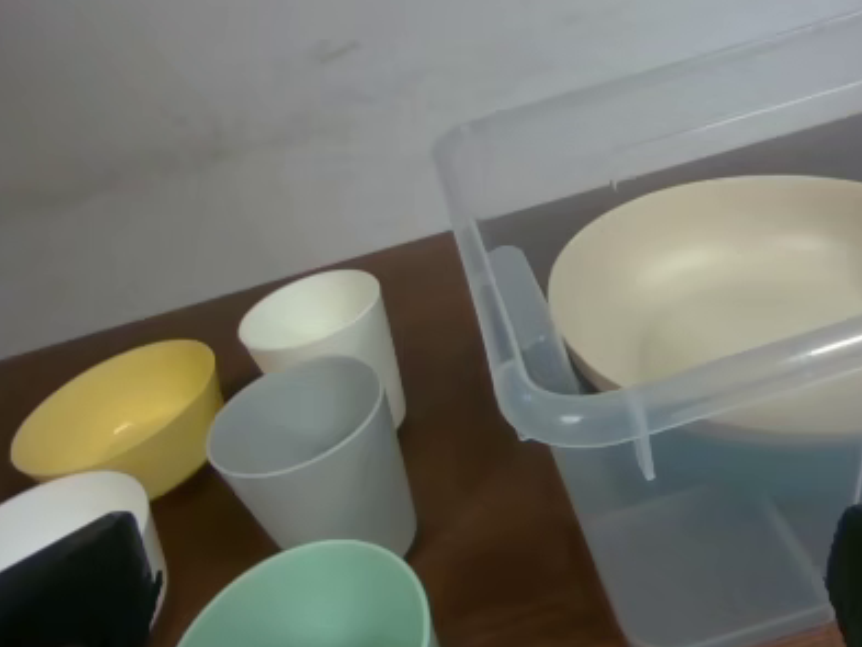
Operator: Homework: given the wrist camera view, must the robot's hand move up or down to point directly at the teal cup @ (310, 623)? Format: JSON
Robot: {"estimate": "down"}
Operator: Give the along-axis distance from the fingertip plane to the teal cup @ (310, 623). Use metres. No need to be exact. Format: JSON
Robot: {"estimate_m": 0.09}
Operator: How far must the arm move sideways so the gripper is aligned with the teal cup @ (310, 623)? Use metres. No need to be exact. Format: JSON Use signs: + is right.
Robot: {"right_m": -0.06}
